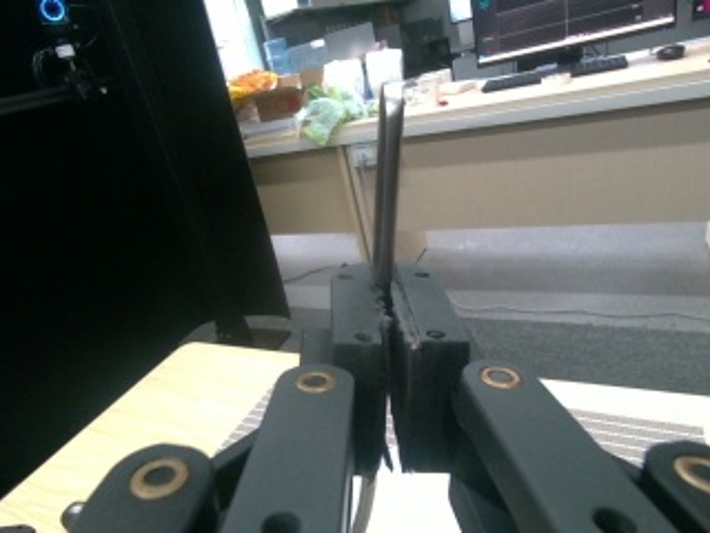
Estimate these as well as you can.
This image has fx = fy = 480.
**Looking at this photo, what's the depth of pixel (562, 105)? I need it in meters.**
around 1.381 meters

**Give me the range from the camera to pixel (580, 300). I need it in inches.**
around 69.6 inches

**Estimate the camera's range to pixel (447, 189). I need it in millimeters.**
around 1662 millimeters

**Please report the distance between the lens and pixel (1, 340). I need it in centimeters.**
around 121.7 centimeters

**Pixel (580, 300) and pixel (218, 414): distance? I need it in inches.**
around 60.6 inches

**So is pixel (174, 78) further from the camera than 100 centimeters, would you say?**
yes

